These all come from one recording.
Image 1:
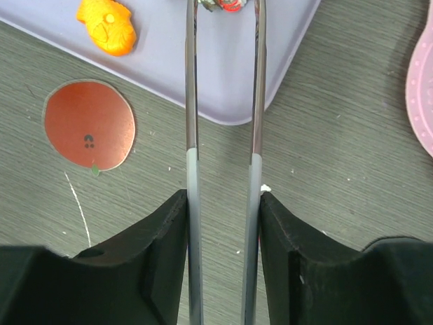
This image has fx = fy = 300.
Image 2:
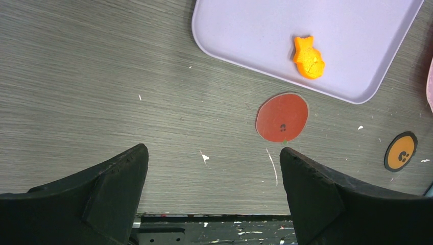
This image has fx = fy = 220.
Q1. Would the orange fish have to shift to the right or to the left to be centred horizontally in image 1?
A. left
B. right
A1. B.

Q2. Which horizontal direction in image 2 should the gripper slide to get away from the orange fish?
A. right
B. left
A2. B.

